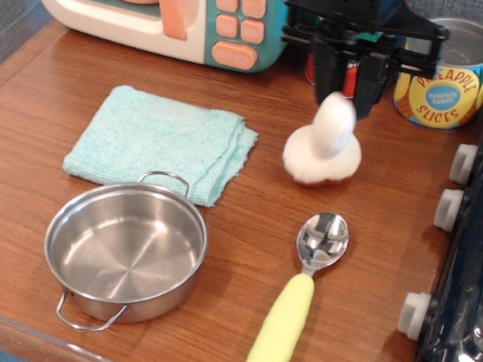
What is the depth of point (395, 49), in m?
0.428
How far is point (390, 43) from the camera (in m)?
0.428
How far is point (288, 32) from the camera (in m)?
0.463
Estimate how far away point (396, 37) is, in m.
0.433
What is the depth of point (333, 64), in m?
0.455
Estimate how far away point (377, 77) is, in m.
0.436
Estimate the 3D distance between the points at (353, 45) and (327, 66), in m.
0.020
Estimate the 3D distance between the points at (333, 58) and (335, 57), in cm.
0.4
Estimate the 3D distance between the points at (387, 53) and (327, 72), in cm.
4.1
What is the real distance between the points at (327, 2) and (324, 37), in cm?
2.2
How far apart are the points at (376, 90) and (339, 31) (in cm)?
4.6
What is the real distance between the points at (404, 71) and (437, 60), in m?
0.020
